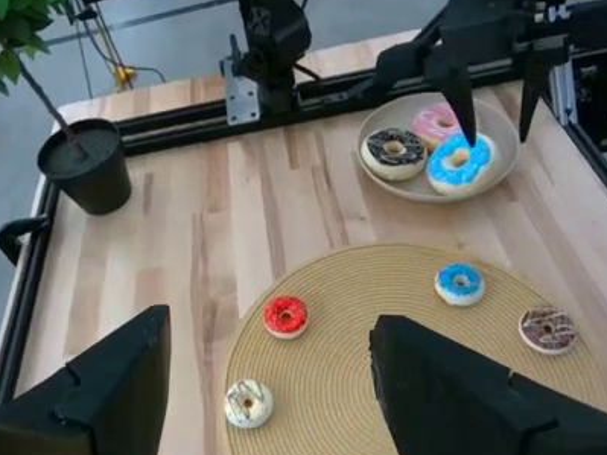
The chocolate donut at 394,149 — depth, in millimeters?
About 639 millimeters.

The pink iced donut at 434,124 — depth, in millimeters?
About 650 millimeters.

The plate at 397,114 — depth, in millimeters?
About 686 millimeters.

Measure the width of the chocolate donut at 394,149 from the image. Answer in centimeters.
About 7.8 centimeters.

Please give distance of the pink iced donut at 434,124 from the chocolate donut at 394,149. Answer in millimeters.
About 68 millimeters.

